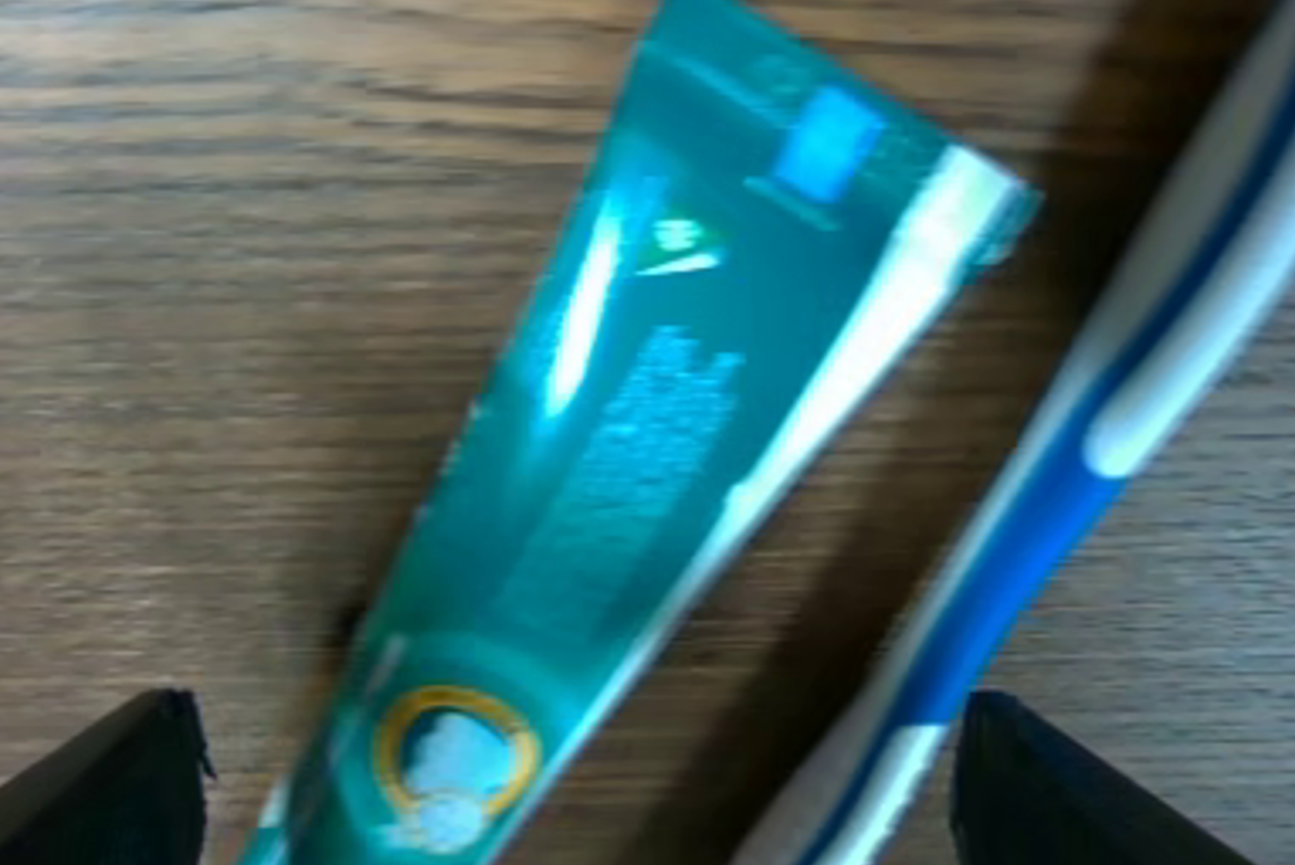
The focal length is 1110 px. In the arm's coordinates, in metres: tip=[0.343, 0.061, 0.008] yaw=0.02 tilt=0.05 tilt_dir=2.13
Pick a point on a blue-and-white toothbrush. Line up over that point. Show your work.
Blue-and-white toothbrush: pixel (1279, 147)
Spot straight below the gripper: (576, 717)
Offset right in the image ≈ 0.052 m
Offset up in the image ≈ 0.051 m
Image right, in the arm's axes = (cos(yaw), sin(yaw)) = (cos(0.02), sin(0.02)) = (1.000, 0.020)
Image up, in the arm's axes = (-sin(yaw), cos(yaw)) = (-0.020, 1.000)
Move = offset right * image right + offset up * image up = 0.052 * (1.000, 0.020) + 0.051 * (-0.020, 1.000) = (0.051, 0.052) m
Goal = tip + move = (0.343, 0.061) + (0.051, 0.052) = (0.394, 0.113) m
Distance to move = sqrt(0.051^2 + 0.052^2) = 0.073 m
Already lined up (within 0.02 m)? 0.073 >= 0.02, so no
